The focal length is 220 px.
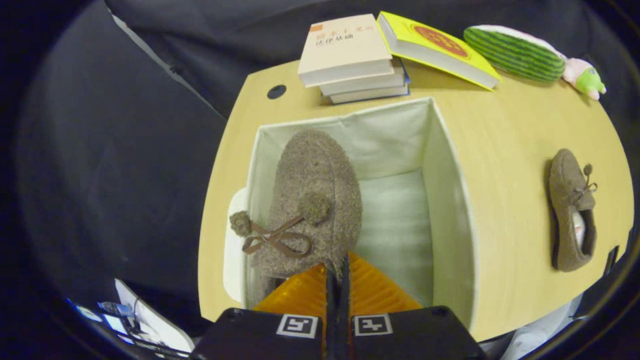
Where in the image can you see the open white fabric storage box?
[447,193]

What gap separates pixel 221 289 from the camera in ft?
1.065

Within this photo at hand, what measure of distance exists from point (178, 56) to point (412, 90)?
77.9 cm

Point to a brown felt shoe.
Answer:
(312, 193)

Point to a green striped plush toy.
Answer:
[520,53]

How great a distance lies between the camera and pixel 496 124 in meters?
0.301

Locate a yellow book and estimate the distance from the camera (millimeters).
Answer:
(437, 49), 267 millimeters

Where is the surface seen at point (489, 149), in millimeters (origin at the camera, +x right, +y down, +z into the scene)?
(295, -57, 288)

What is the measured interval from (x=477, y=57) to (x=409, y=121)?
37.7 cm

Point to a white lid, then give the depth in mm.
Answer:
(233,247), 357 mm

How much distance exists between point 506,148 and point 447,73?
0.262 m

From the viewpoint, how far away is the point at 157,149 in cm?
55.0

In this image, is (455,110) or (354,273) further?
(455,110)

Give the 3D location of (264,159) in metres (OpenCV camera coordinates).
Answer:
(-0.056, -0.024, 0.213)

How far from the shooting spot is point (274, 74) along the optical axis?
55.6 centimetres

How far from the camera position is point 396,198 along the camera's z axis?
0.307 meters

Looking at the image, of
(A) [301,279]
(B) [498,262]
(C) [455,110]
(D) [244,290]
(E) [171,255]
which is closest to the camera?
(A) [301,279]

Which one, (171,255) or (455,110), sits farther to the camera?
(171,255)

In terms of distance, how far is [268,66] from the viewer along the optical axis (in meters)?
0.616

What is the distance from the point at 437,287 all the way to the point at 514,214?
0.601 feet

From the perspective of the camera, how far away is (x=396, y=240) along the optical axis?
11.15 inches

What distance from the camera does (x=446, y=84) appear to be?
1.235 feet
